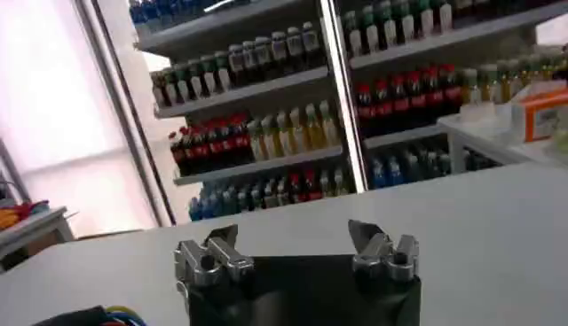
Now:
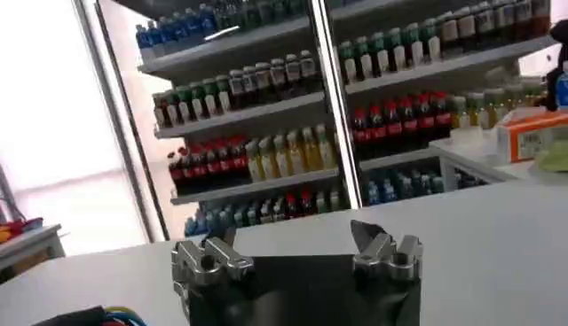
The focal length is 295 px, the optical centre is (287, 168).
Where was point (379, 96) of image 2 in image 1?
[385, 70]
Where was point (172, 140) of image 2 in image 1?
[173, 120]
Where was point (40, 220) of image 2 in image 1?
[45, 203]
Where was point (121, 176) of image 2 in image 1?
[123, 156]
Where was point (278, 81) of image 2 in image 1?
[279, 56]
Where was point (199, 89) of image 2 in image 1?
[197, 67]
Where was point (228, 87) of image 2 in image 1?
[228, 63]
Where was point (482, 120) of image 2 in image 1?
[494, 94]
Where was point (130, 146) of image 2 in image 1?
[130, 126]
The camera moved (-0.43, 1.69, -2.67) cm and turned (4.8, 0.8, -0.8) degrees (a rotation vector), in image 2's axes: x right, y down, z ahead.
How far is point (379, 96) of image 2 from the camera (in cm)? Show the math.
In image 1: (385, 70)
Lens distortion: small
With the camera's turn undone = (385, 70) rotated by (-4.8, -0.8, 0.8) degrees = (379, 98)
Parallax in y = 98 − 96 = 2 px, too small to triangulate
Depth ≈ 153.3 cm
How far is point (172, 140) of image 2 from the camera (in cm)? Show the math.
In image 1: (173, 120)
Lens distortion: small
With the camera's turn undone = (173, 120) rotated by (-4.8, -0.8, 0.8) degrees = (170, 143)
Parallax in y = 143 − 140 = 3 px, too small to triangulate
Depth ≈ 211.8 cm
